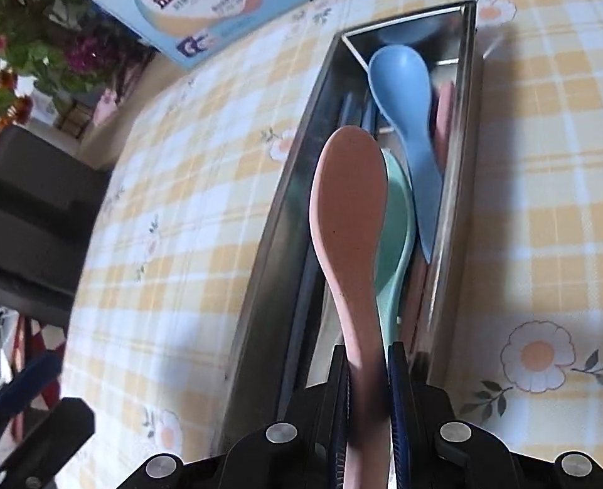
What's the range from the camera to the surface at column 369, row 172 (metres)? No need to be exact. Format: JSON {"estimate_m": 0.14}
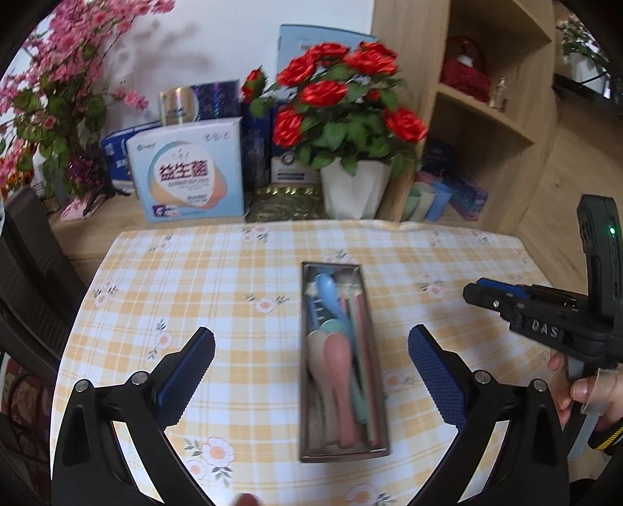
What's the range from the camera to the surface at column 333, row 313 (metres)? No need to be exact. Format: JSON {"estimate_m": 0.34}
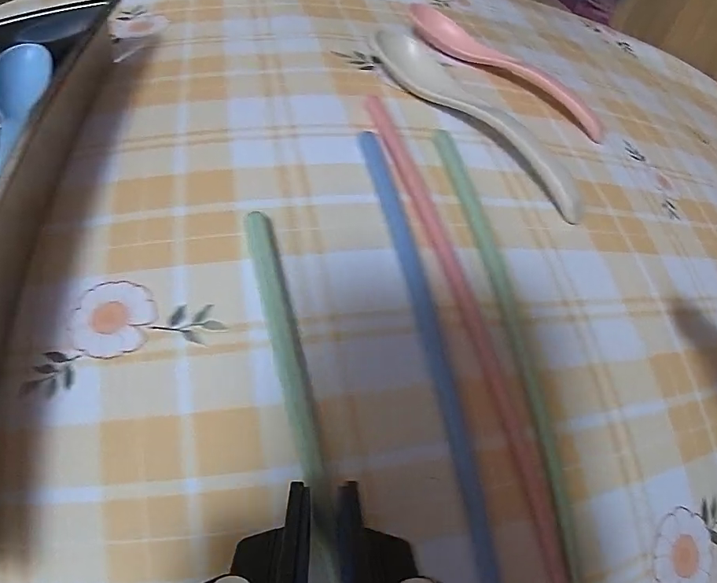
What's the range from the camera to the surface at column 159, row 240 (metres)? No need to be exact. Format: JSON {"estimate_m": 0.17}
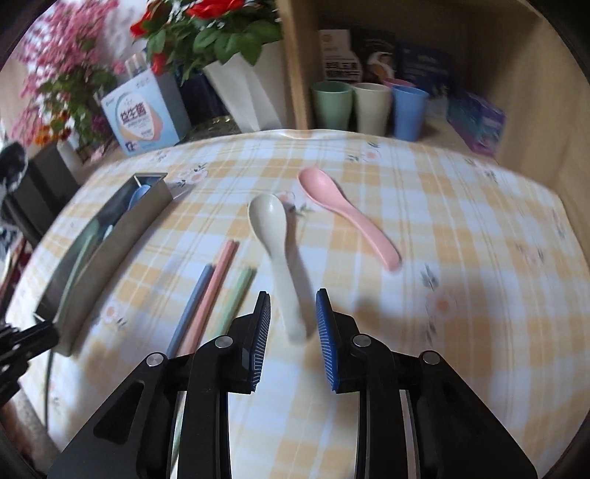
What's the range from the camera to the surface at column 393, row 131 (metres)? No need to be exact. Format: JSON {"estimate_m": 0.37}
